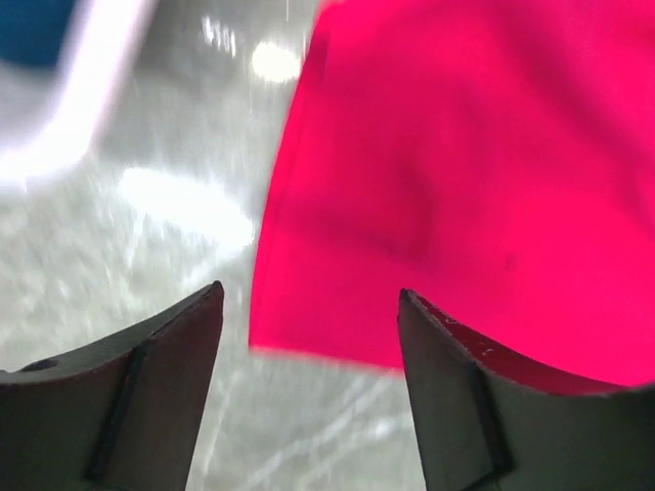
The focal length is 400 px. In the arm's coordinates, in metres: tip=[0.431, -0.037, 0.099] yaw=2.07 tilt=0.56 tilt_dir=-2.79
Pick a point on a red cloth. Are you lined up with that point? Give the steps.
Red cloth: at (465, 164)
Spot straight below the gripper: (303, 231)
Error right in the picture ≈ 0.090 m
Error up in the picture ≈ 0.039 m
Picture right, in the arm's axes = (cos(yaw), sin(yaw)) = (cos(2.07), sin(2.07)) = (-0.479, 0.878)
Picture up, in the arm's axes = (-sin(yaw), cos(yaw)) = (-0.878, -0.479)
Move = error right × picture right + error up × picture up = 0.090 × (-0.479, 0.878) + 0.039 × (-0.878, -0.479) = (-0.077, 0.060) m
New position = tip + move = (0.431, -0.037) + (-0.077, 0.060) = (0.354, 0.023) m
Distance to move = √((-0.077)² + 0.060²) = 0.098 m
Lined up (within 0.02 m)? 0.098 ≥ 0.02, so no
